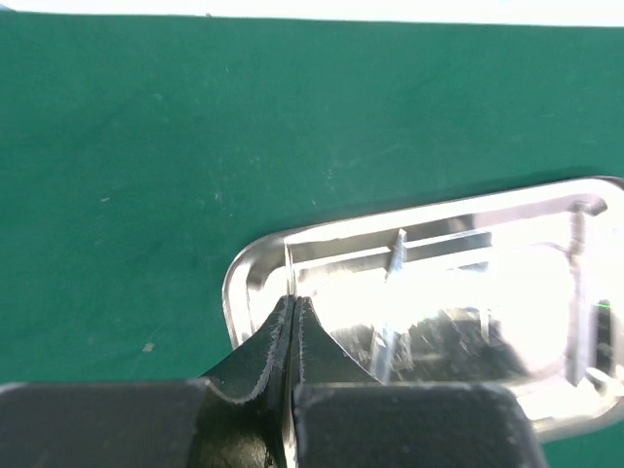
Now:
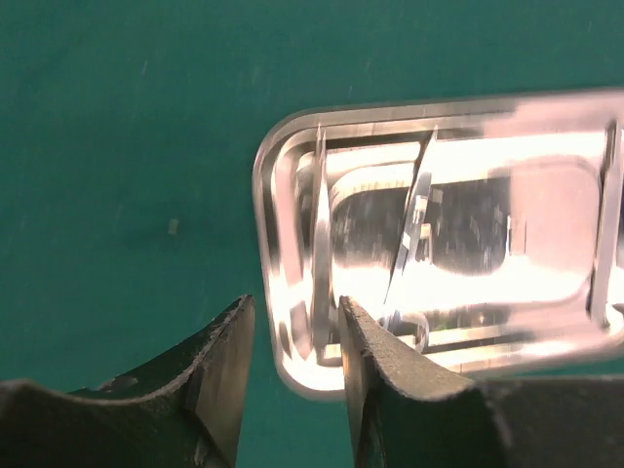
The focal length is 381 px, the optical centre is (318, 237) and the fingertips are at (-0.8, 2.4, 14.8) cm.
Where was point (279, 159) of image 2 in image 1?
[247, 278]
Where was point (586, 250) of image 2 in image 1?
[563, 323]
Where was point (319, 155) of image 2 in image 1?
[287, 270]
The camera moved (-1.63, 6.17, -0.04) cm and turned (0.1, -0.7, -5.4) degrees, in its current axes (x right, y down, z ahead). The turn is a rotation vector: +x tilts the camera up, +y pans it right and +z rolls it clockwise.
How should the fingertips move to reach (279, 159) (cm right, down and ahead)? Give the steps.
In image 1: (247, 278)
Lens distortion: small
Without the rotation = (247, 278) rotated by (-0.1, 0.7, 5.4) degrees = (248, 272)
Disparity in y = 272 - 159 = 113 px
Pixels from centre = 272 - 237 = 35 px
Depth = (focal length * move down - pixels from centre * move ahead) / disparity = (381 * 6.17 - 35 * (-0.04)) / 113 = (2350.77 - (-1.4)) / 113 = 2352.17 / 113 = 20.8 cm
Right of the camera = (x - centre x) * depth / focal length = (279 - 318) * 20.8 / 381 = -2.1 cm
Down from the camera = (y - centre y) * depth / focal length = (159 - 237) * 20.8 / 381 = -4.3 cm
Offset = (right, down, depth) - fingertips = (-2.1, -4.3, 20.8) - (-0.8, 2.4, 14.8) = (-1.3, -6.7, 6.0) cm
Between the fingers? no
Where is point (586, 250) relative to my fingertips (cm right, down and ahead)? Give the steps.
In image 1: (563, 323)
Lens distortion: small
Without the rotation = (563, 323) rotated by (-0.1, 0.7, 5.4) degrees = (560, 347)
Disparity in y = 347 - 250 = 97 px
Pixels from centre = 347 - 237 = 110 px
Depth = (focal length * move down - pixels from centre * move ahead) / disparity = (381 * 6.17 - 110 * (-0.04)) / 97 = (2350.77 - (-4.4)) / 97 = 2355.17 / 97 = 24.3 cm
Right of the camera ≈ 17.4 cm
Down from the camera ≈ 0.8 cm
Offset = (right, down, depth) - fingertips = (17.4, 0.8, 24.3) - (-0.8, 2.4, 14.8) = (18.2, -1.6, 9.5) cm
Between the fingers? no
